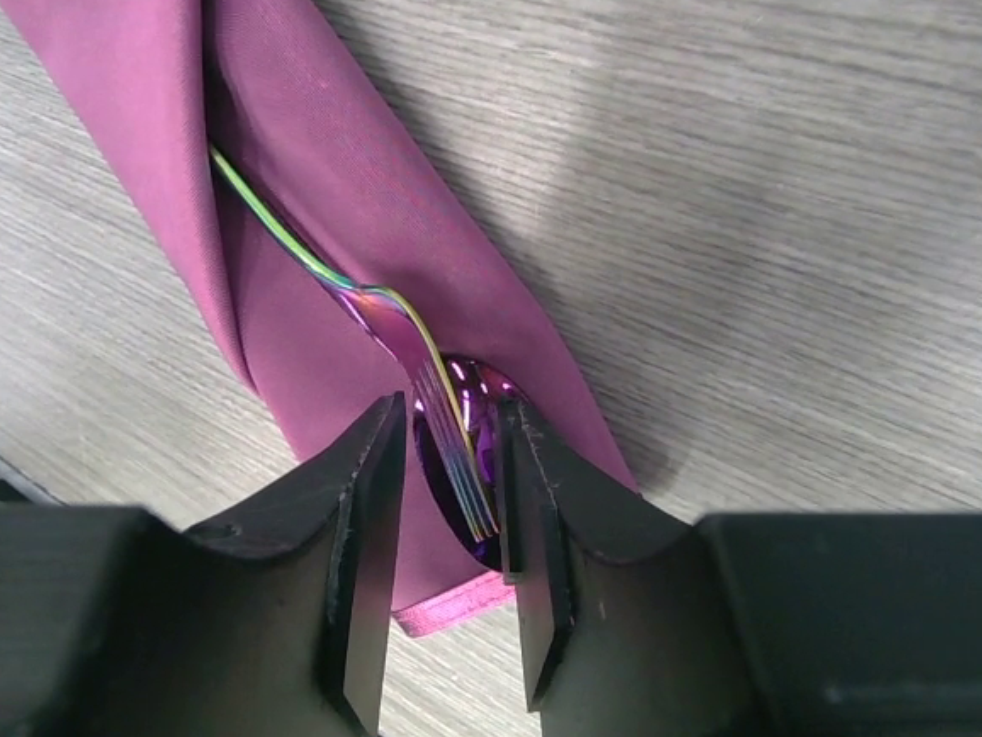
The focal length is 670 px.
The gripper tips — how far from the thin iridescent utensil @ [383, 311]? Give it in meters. Something like 0.030 meters.
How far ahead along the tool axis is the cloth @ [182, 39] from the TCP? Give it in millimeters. 62 millimeters forward.
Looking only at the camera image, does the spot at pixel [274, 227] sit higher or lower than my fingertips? In the camera image, the spot at pixel [274, 227] appears higher than the fingertips.
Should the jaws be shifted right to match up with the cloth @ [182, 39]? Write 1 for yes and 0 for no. 0
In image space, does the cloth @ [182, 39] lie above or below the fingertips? In the photo, the cloth @ [182, 39] is above the fingertips.
